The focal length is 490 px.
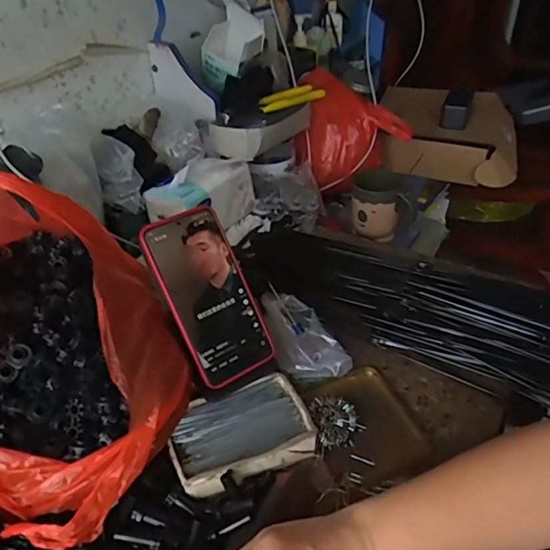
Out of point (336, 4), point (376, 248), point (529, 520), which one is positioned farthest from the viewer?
point (336, 4)

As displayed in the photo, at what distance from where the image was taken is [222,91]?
0.877m

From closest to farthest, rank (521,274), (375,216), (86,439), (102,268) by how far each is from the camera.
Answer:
(86,439) → (102,268) → (375,216) → (521,274)

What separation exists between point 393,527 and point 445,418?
6.97 inches

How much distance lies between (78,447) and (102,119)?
57.8 cm

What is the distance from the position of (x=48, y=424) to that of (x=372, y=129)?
75.2cm

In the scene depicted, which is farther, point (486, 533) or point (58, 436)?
point (58, 436)

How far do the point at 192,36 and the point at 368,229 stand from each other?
46.5 cm

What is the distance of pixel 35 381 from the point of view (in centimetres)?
40.2

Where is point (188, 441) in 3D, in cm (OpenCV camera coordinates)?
(-8.0, 15.5, 45.6)

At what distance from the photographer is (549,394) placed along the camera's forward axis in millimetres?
495

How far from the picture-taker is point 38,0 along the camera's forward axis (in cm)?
64.2

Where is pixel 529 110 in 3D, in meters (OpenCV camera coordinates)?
(0.804, -0.521, 1.546)

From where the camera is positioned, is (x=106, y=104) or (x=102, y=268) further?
(x=106, y=104)

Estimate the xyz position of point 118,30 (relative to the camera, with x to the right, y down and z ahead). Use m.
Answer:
(-0.245, -0.381, 0.764)

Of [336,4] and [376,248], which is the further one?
[336,4]

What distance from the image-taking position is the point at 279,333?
21.35 inches

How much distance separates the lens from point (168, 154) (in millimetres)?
758

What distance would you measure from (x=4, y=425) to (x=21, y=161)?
0.318 m

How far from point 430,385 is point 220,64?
656 millimetres

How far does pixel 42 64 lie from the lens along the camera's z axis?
2.198 ft

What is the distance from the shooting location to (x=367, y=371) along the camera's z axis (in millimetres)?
543

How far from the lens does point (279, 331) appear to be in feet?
1.786
